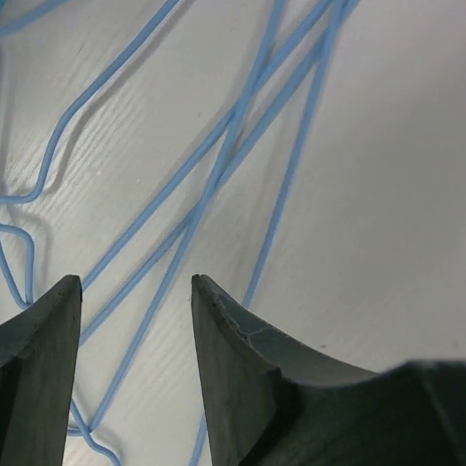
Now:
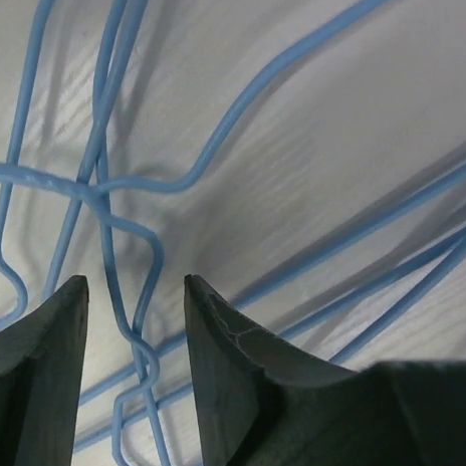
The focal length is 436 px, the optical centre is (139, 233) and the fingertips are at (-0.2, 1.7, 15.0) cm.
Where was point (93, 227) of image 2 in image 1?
out of view
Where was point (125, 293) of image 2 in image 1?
[17, 282]
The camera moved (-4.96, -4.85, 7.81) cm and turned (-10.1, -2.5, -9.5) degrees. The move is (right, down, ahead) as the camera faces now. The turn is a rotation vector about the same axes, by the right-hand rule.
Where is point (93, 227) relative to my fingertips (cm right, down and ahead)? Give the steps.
Match in image 1: out of view, so can't triangulate
Estimated depth ≈ 15.6 cm
Right of the camera = (x − centre x) × depth / focal length = (93 − 139) × 15.6 / 436 = -1.6 cm
Down from the camera = (y − centre y) × depth / focal length = (227 − 233) × 15.6 / 436 = -0.2 cm
From the fingertips = (right, down, depth) − fingertips = (-1.6, -0.2, 15.6) − (-0.2, 1.7, 15.0) = (-1.4, -1.9, 0.6) cm
If I closed now, would that point be between the fingertips? no
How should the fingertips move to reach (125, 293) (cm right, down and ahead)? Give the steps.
Match in image 1: (17, 282)
Lens distortion: small
With the camera's turn undone = (17, 282) rotated by (10.1, 2.5, 9.5) degrees = (37, 186)
Disparity in y = 186 − 293 = -107 px
Pixels from centre = 186 − 233 = -47 px
Depth = (focal length × move down − pixels from centre × move ahead) / disparity = (436 × (-4.85) − (-47) × 7.81) / (-107) = (-2114.6 − (-367.07)) / (-107) = -1747.53 / (-107) = 16.3 cm
Right of the camera = (x − centre x) × depth / focal length = (125 − 139) × 16.3 / 436 = -0.5 cm
Down from the camera = (y − centre y) × depth / focal length = (293 − 233) × 16.3 / 436 = 2.2 cm
From the fingertips = (right, down, depth) − fingertips = (-0.5, 2.2, 16.3) − (-0.2, 1.7, 15.0) = (-0.3, 0.5, 1.3) cm
If I closed now, would that point be between the fingertips? maybe
